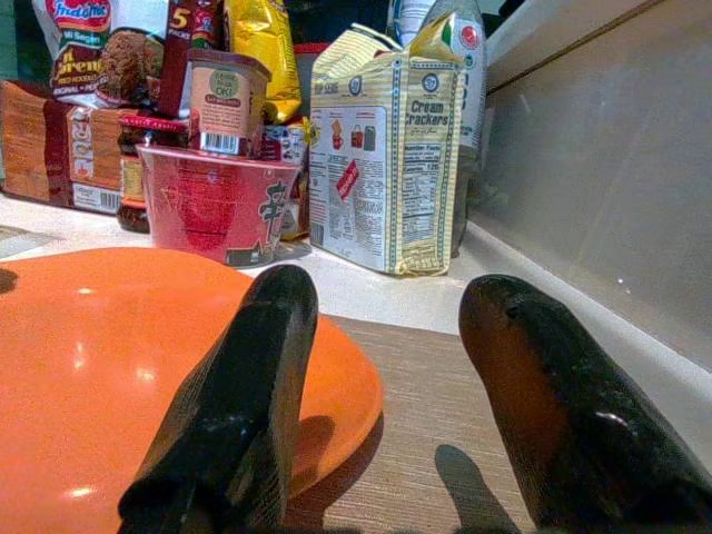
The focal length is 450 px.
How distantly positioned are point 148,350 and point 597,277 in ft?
0.799

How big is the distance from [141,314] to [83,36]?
38.2 centimetres

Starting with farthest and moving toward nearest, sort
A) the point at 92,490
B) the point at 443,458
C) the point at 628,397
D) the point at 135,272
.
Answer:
the point at 135,272 > the point at 443,458 > the point at 92,490 > the point at 628,397

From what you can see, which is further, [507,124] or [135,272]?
[507,124]

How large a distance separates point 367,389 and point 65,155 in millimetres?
460

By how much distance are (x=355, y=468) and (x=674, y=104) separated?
0.703 feet

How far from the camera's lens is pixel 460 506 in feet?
0.431

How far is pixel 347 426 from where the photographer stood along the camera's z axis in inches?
5.86

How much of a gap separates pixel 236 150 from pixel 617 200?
27.7 centimetres

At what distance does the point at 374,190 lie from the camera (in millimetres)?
374

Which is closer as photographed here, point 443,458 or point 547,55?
point 443,458

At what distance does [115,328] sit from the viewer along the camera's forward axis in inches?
8.03

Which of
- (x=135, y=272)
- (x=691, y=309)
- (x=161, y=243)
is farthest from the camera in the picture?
(x=161, y=243)

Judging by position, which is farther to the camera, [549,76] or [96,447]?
[549,76]

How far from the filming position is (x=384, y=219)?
377 millimetres

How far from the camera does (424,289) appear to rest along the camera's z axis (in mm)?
364

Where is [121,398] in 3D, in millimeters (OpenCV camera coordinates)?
(-81, 47, 154)

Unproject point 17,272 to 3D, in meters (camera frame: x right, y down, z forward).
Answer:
(-0.181, 0.005, 0.239)

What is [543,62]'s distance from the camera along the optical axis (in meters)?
0.386

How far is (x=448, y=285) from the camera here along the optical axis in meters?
0.383

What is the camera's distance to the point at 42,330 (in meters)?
0.195

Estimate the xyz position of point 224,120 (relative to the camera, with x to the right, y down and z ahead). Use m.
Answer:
(-0.105, -0.113, 0.357)

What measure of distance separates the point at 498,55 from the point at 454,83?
3.68 inches
